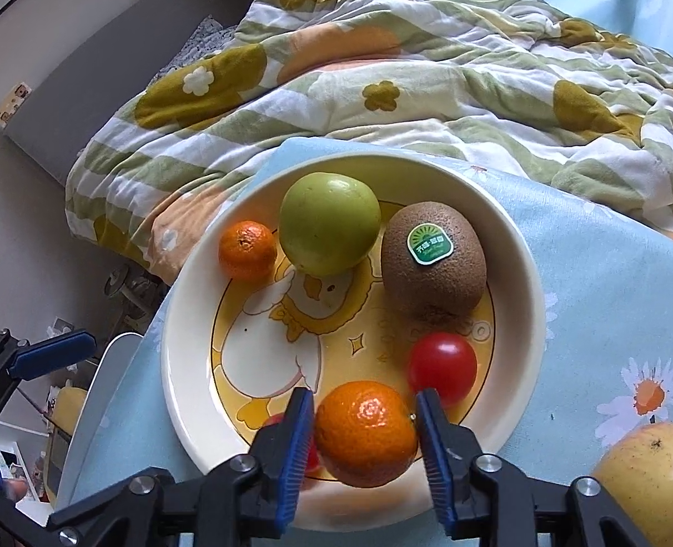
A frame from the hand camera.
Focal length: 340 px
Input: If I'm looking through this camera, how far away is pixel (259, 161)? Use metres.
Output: It's roughly 0.599 metres from the lens.
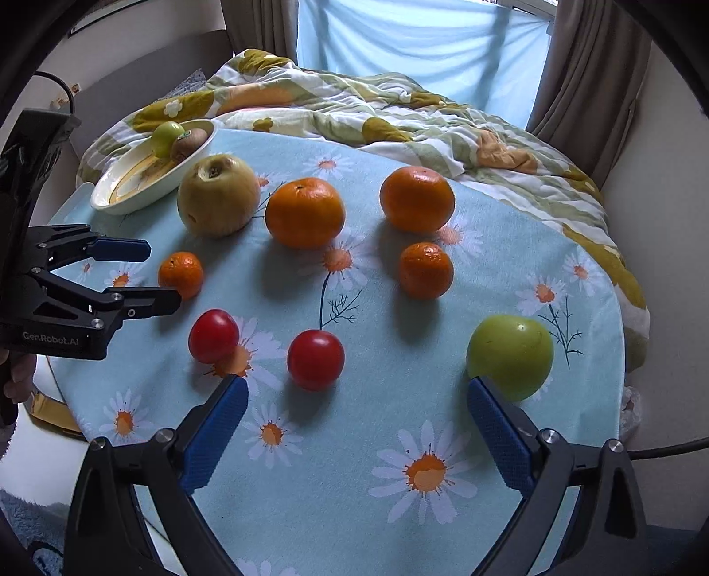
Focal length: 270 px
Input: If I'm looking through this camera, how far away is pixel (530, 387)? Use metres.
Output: It's roughly 0.117 metres from the lens.
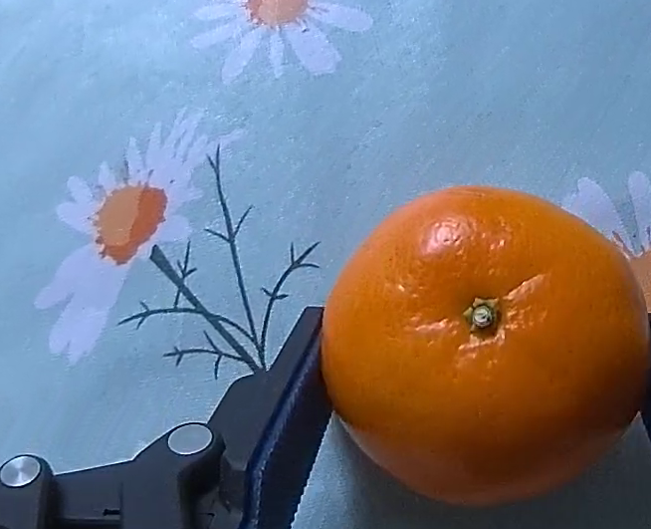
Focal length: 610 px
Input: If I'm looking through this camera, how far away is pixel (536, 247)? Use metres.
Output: It's roughly 0.092 metres from the lens.
